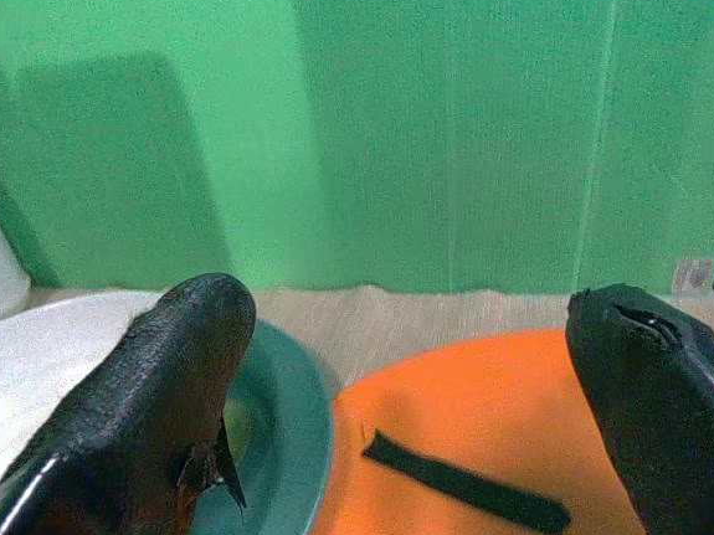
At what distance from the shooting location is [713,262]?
12.34 inches

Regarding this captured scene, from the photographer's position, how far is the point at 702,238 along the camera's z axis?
30.7cm

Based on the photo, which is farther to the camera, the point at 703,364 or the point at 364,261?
the point at 364,261

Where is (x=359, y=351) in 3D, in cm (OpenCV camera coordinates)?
(0.2, 5.3, 32.2)

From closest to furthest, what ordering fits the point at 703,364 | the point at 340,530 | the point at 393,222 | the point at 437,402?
the point at 703,364
the point at 340,530
the point at 437,402
the point at 393,222

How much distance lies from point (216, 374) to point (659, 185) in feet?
0.979

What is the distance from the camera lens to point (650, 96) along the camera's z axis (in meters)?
0.268

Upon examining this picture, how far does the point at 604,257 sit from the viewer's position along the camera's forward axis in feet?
1.058

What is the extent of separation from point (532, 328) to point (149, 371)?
0.971 feet

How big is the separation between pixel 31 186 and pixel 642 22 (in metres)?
0.405

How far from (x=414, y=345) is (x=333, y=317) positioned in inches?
2.51

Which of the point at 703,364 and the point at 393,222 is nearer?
the point at 703,364

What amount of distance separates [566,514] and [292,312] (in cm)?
21.6

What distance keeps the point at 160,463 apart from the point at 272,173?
278 mm

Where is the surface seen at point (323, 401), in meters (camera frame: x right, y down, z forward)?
(-0.016, 0.064, 0.243)

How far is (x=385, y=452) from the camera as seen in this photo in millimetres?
243

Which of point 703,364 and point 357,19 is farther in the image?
point 357,19

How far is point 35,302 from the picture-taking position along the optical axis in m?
0.411

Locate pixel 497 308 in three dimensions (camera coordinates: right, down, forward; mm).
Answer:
(95, 28, 343)

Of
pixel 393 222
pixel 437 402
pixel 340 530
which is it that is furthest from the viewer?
pixel 393 222

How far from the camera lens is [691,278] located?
32.1 cm

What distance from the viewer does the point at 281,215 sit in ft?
1.130

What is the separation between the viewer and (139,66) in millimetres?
307
